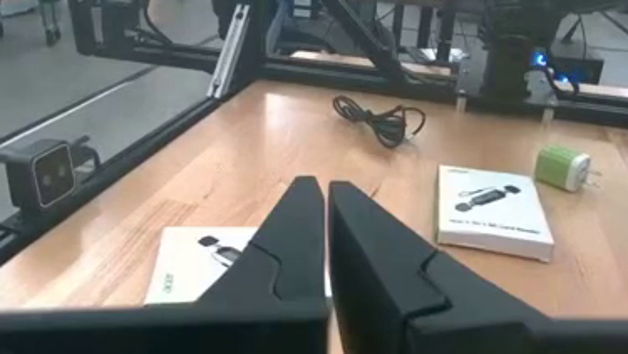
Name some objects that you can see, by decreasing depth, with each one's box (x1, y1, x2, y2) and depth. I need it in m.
1. black coiled cable: [333, 96, 425, 149], 0.609 m
2. green and white charger: [534, 146, 591, 191], 0.514 m
3. white product box: [435, 166, 554, 262], 0.446 m
4. small black camera: [2, 139, 77, 211], 0.419 m
5. white product box: [144, 226, 258, 305], 0.368 m

